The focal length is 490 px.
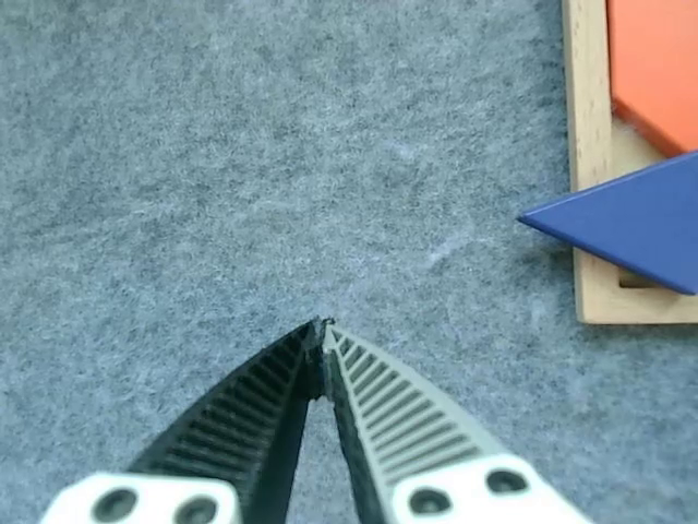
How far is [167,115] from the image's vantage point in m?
0.17

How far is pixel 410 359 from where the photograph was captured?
0.506 ft

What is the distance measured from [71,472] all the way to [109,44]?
0.16 metres

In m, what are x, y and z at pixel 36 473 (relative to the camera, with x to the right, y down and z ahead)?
(-0.115, 0.078, 0.181)

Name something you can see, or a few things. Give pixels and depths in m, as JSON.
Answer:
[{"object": "carpet", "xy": [436, 164], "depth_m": 0.154}]

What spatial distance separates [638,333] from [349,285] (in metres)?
0.09

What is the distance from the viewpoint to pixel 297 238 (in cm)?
16.3

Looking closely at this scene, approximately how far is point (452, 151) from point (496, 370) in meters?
0.07

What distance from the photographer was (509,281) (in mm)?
148

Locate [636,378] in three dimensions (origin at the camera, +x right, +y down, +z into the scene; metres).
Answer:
(0.082, 0.033, 0.140)

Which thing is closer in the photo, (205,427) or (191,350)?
(205,427)

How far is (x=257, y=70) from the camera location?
6.57 inches

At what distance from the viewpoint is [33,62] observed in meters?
0.19

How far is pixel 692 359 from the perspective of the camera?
0.14 m

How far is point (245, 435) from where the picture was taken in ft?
0.29

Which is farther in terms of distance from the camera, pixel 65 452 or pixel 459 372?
pixel 65 452

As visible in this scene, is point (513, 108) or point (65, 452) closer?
point (513, 108)

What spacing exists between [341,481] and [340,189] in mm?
93
